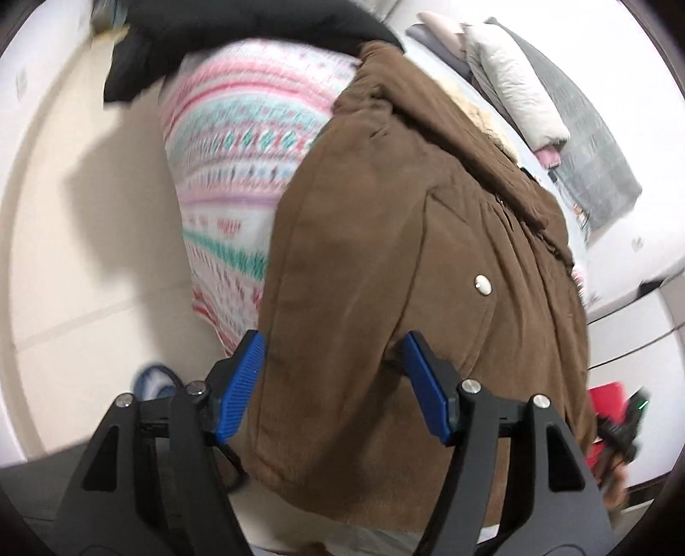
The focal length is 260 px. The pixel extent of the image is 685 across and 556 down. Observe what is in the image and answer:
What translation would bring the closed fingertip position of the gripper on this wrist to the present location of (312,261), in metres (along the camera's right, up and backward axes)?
(-0.011, 0.040, 0.002)

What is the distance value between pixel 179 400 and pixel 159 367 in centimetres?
42.4

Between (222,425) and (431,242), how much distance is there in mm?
141

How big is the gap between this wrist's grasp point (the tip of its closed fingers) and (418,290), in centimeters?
5.1

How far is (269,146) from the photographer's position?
169 mm

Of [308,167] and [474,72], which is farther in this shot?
[474,72]

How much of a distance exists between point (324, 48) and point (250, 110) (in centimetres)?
21.3

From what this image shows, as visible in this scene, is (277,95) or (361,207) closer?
(361,207)

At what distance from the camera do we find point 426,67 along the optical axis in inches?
25.70

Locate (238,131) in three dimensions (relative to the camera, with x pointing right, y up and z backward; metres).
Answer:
(-0.076, 0.109, -0.176)

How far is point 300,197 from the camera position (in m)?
0.137

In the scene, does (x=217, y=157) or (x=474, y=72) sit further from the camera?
(x=474, y=72)

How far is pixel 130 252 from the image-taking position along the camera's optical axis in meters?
0.418

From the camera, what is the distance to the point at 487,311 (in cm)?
14.6

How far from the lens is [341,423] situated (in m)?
0.104

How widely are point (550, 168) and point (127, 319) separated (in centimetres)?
191.5

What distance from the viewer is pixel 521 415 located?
61 mm

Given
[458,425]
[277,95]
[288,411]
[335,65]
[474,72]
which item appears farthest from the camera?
[474,72]

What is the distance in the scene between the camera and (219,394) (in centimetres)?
7.1

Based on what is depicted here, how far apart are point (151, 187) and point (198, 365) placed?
0.420 metres

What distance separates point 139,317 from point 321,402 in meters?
0.460

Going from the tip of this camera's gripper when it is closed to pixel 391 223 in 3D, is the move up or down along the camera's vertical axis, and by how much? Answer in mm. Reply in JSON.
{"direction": "up", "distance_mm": 62}

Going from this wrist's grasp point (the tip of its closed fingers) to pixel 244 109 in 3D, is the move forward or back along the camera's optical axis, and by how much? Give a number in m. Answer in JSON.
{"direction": "forward", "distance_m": 0.045}

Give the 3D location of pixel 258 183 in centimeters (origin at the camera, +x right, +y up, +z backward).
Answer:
(-5.3, 6.0, -17.0)

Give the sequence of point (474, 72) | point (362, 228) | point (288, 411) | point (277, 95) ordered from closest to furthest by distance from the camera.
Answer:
point (288, 411), point (362, 228), point (277, 95), point (474, 72)

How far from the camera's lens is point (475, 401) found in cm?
6.5

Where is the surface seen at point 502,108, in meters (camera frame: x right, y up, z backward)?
(0.974, 0.946, -1.088)
